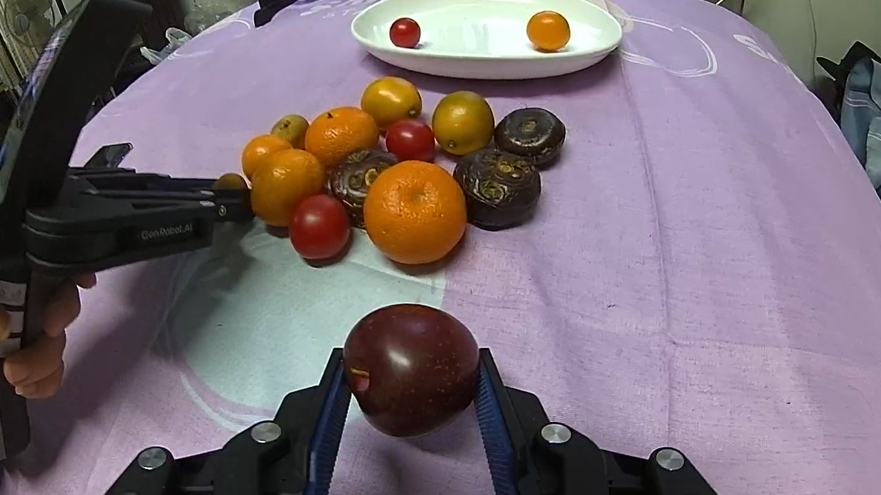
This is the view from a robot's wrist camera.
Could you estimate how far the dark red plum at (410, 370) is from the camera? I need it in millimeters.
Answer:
97 mm
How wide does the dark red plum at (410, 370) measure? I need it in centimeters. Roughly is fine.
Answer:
4 cm
